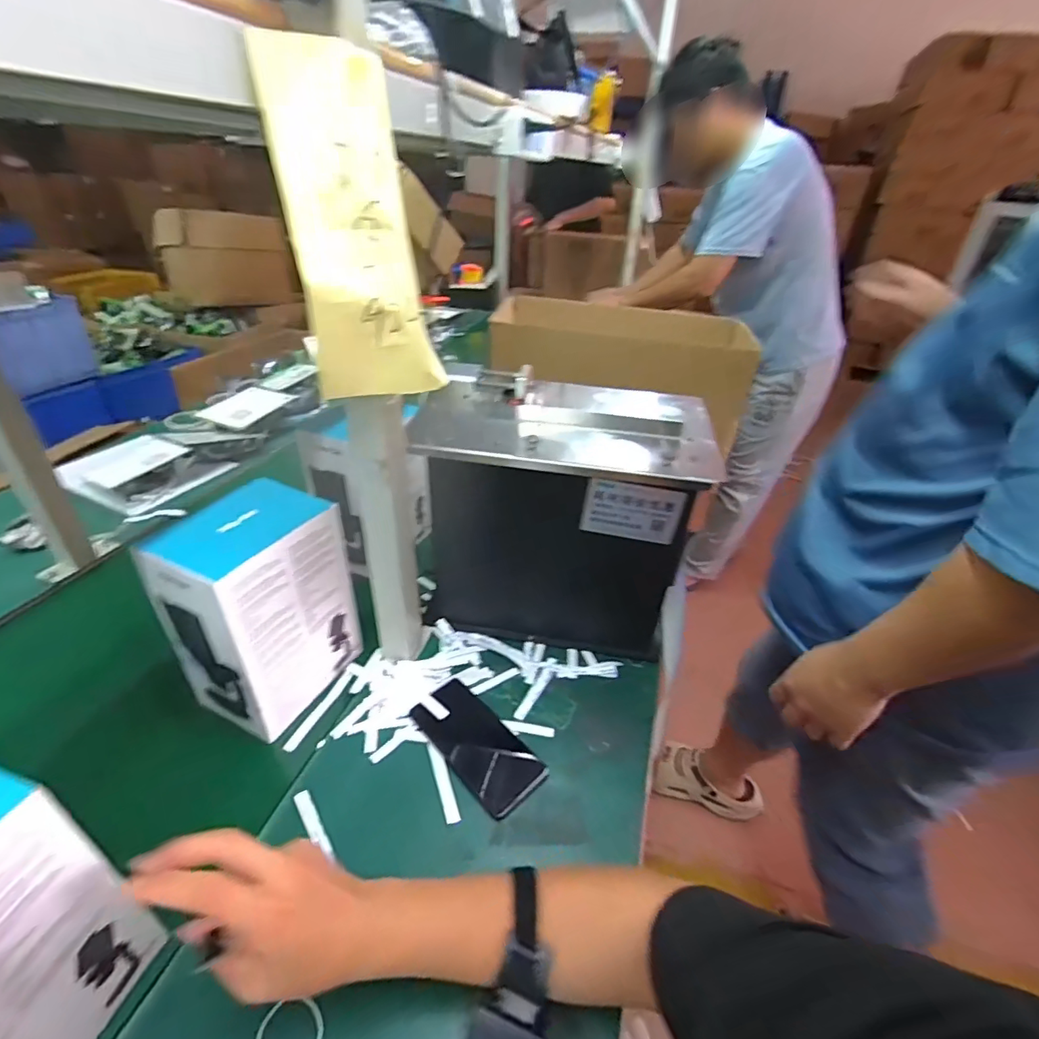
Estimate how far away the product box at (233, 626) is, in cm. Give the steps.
Opposite edges: (178, 522), (284, 733)
Real size across the view ≈ 26.2 cm
Apparent size = √((284 - 178)² + (733 - 522)²) = 236 px
Focal length ≈ 520 px
Depth = focal length × real size / apparent size = 520 × 26.2 / 236 = 57.7 cm
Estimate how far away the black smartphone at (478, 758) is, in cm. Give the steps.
Opposite edges: (428, 696), (526, 799)
Real size across the view ≈ 15.6 cm
Apparent size = √((526 - 428)² + (799 - 696)²) = 142 px
Depth = focal length × real size / apparent size = 520 × 15.6 / 142 = 57.1 cm
